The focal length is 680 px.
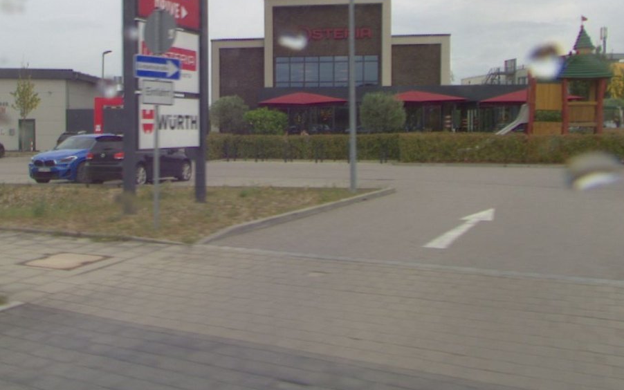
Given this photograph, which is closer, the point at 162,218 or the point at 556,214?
the point at 162,218

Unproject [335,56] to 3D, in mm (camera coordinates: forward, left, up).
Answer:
(44417, -1482, 8612)

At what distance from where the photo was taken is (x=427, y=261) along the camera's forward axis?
24.7 feet

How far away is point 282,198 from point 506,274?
26.2ft

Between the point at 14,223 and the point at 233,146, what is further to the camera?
the point at 233,146

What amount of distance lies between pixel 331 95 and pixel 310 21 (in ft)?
21.6

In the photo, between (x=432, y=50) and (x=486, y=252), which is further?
(x=432, y=50)

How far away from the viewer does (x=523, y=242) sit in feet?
29.5

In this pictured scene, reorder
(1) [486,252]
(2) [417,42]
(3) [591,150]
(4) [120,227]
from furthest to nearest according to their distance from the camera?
(2) [417,42], (3) [591,150], (4) [120,227], (1) [486,252]

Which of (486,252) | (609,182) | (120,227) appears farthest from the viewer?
(609,182)

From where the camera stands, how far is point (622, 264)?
299 inches

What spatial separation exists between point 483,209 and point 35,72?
4116 cm

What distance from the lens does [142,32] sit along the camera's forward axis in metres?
10.6

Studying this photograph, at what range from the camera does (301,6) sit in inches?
1724

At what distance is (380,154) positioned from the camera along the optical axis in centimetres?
3037

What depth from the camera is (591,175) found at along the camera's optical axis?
2301 centimetres

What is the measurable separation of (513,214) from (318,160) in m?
19.2

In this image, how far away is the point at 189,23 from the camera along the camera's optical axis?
1193 centimetres

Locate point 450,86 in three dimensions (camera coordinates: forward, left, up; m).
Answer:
(40.39, -7.65, 5.94)

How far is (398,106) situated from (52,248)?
80.2ft

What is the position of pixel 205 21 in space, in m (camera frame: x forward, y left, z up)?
(12.48, 1.97, 3.13)

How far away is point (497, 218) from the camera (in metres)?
11.5

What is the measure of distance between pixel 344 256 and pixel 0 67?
4564 cm
